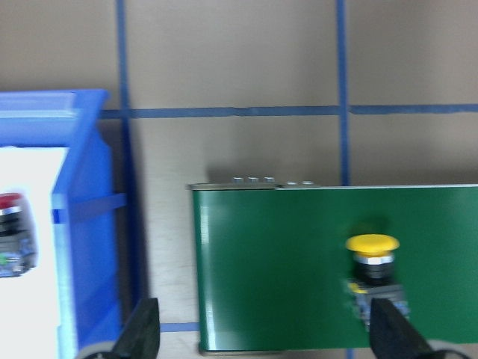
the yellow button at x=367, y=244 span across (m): 0.02
